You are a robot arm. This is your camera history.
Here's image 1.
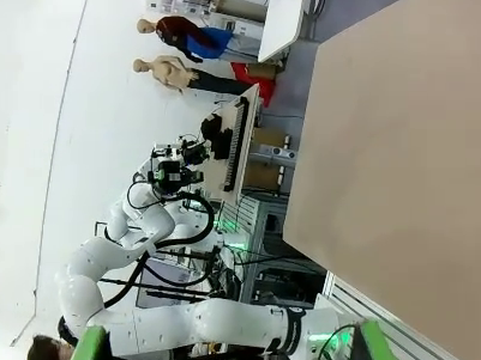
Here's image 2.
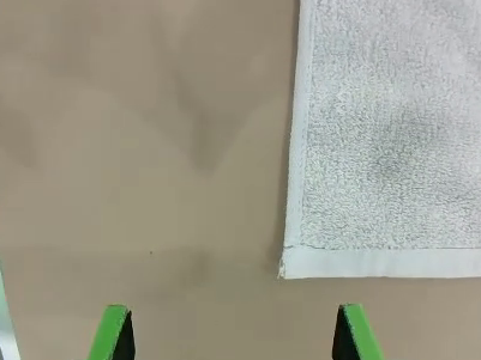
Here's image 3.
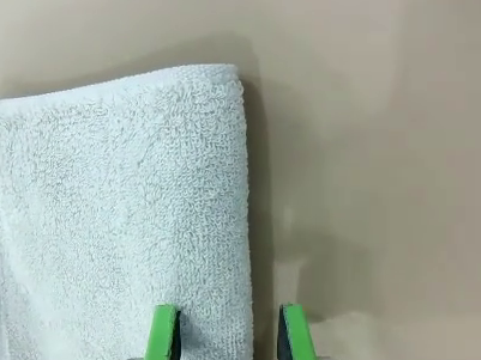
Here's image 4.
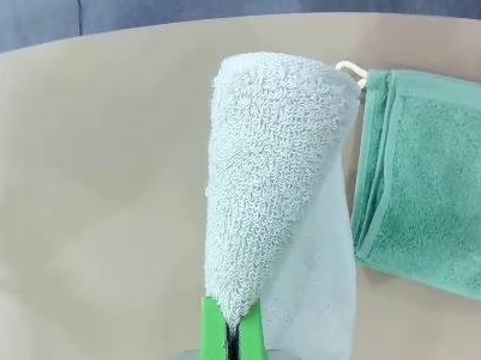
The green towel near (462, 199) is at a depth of 0.32m.
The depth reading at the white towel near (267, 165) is 0.13m.
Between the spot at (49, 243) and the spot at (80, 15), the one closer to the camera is the spot at (49, 243).
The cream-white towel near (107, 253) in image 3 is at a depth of 0.16m.
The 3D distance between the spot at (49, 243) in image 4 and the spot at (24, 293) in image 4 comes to 0.10m.
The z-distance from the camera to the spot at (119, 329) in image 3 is 0.17m.
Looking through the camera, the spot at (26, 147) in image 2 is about 0.19m away.
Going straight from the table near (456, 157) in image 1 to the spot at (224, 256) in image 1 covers 1.72m.
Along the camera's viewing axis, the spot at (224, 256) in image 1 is 2.21m out.
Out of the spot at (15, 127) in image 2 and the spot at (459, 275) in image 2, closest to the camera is the spot at (15, 127) in image 2.
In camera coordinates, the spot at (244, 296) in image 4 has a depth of 0.13m.
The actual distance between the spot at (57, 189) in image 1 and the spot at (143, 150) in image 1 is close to 1.19m.
